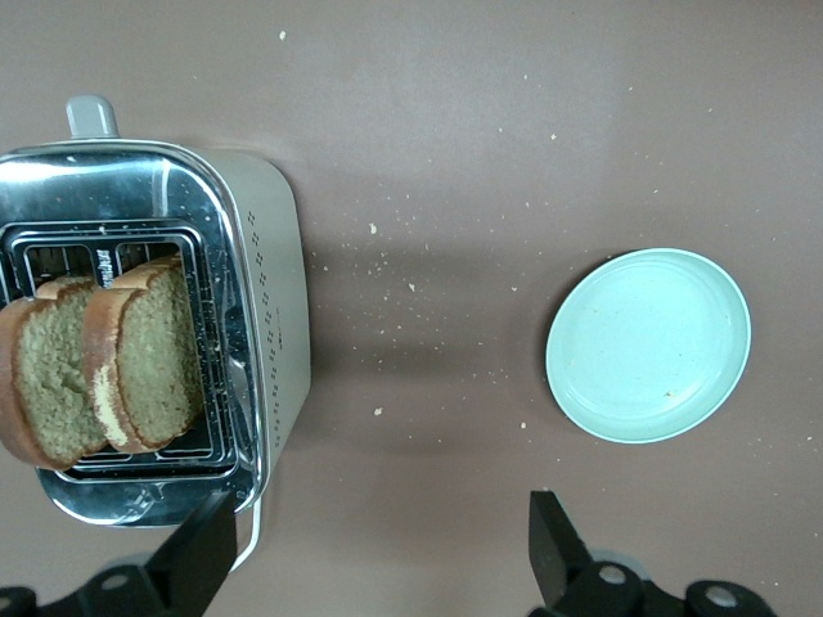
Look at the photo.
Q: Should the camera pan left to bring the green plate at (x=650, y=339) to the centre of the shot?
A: no
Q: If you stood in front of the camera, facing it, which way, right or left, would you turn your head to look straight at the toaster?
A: right
